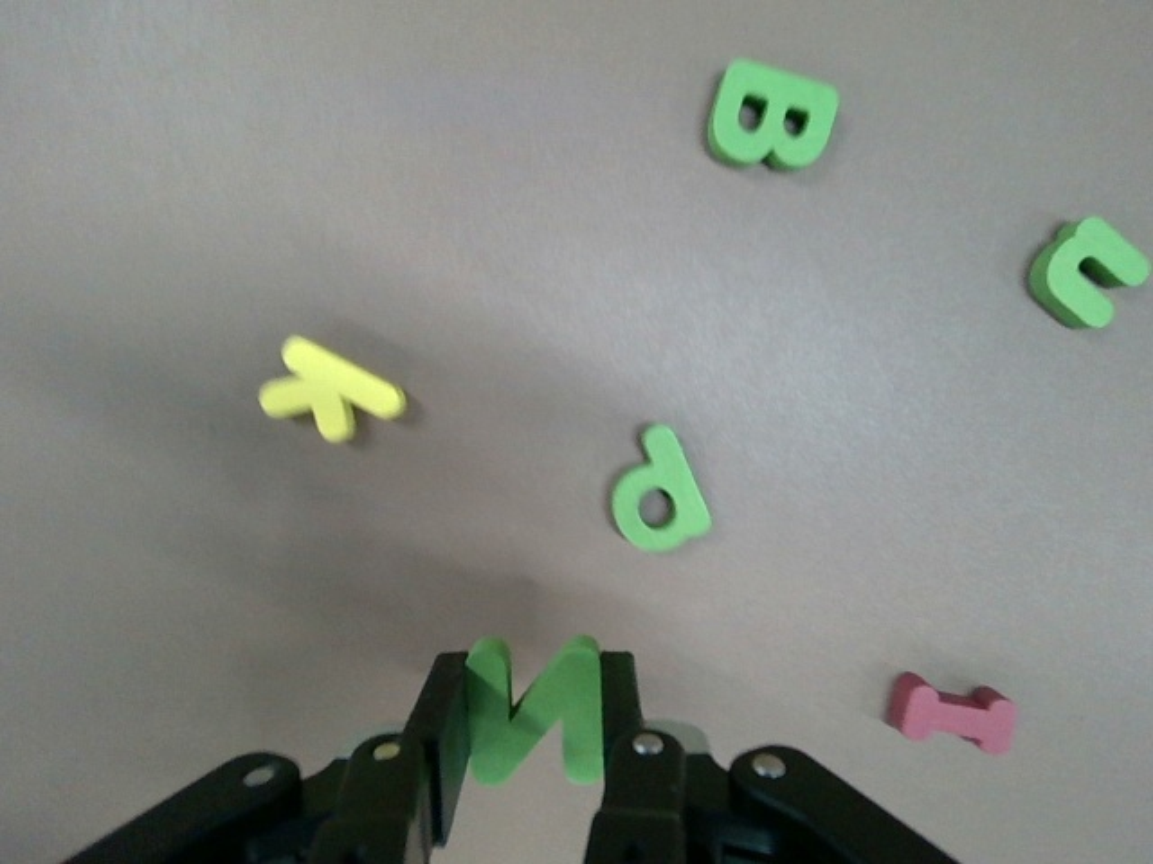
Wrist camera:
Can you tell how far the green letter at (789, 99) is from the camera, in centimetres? 18.0
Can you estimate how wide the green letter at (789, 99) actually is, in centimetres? 3.1
